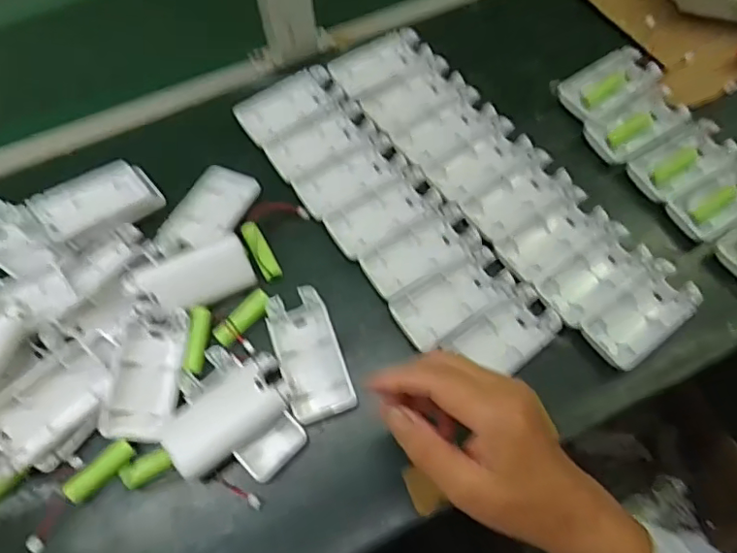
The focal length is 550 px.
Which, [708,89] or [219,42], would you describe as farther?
[219,42]

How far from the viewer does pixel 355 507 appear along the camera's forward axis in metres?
0.384

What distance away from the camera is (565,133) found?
1.596 ft

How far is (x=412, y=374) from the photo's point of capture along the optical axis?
0.312 metres

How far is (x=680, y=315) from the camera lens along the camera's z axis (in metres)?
0.418

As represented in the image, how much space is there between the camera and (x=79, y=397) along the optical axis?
1.295 ft

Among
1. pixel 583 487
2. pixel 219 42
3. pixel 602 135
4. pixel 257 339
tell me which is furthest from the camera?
pixel 219 42

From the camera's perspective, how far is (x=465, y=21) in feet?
1.748

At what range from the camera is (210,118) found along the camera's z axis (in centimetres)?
49.5

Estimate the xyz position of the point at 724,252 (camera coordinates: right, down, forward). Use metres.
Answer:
(0.284, -0.019, 0.441)

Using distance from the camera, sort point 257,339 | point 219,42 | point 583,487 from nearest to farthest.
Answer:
point 583,487 → point 257,339 → point 219,42

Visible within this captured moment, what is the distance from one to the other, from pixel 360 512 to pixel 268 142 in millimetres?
313

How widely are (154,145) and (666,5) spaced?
50.1 centimetres

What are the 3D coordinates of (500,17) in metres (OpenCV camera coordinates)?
(0.128, -0.249, 0.534)

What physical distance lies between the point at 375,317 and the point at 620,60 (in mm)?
321

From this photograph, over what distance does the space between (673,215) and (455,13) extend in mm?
277

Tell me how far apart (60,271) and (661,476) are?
933mm

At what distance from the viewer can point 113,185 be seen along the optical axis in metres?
0.459

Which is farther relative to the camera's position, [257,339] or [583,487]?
[257,339]

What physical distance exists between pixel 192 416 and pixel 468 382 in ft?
0.677

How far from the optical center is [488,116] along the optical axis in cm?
48.4

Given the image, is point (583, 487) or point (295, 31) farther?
point (295, 31)

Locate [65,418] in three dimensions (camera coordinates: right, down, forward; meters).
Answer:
(-0.212, 0.099, 0.387)
